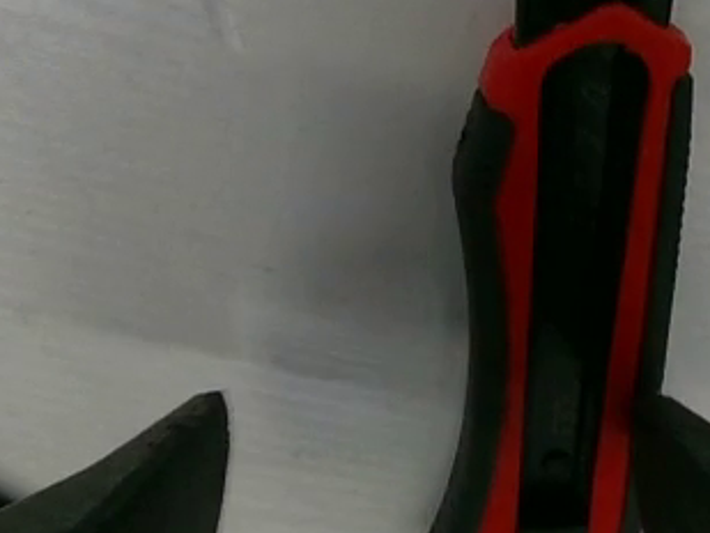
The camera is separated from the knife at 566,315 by 13.6 cm.
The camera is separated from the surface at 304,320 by 15.8 cm.
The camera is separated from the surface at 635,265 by 13.0 cm.
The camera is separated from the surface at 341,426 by 17.2 cm.
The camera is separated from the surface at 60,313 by 16.0 cm.
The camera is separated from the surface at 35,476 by 18.4 cm.
